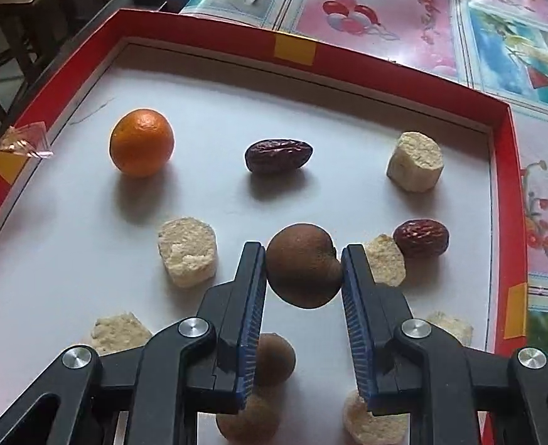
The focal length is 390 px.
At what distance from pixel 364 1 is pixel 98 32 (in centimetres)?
20.5

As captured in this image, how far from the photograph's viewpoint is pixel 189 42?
0.744 ft

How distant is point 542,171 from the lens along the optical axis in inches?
8.14

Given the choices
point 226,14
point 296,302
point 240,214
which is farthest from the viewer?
point 226,14

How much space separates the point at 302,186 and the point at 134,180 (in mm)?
86

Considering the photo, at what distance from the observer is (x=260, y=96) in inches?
8.59

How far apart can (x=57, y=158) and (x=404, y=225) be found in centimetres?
18.8

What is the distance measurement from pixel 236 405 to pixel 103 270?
119 mm

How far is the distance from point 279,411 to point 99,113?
18.6cm

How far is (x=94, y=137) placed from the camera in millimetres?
201

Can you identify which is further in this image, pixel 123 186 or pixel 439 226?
pixel 123 186

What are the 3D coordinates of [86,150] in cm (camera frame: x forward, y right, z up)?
(19.7, -10.6, 3.7)

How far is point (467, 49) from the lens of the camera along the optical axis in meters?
0.263

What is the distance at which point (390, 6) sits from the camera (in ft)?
0.891

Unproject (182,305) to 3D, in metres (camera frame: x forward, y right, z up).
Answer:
(0.162, -0.039, -0.036)

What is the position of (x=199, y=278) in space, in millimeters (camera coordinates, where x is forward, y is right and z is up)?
(159, -31, -24)

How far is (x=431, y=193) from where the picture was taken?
19.3cm

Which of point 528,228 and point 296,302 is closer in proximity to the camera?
point 296,302

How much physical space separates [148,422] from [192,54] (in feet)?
0.746

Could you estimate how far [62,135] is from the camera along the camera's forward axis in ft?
0.658

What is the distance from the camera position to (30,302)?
158mm

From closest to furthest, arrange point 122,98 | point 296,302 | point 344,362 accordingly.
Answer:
1. point 296,302
2. point 344,362
3. point 122,98

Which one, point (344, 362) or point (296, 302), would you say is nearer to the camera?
point (296, 302)
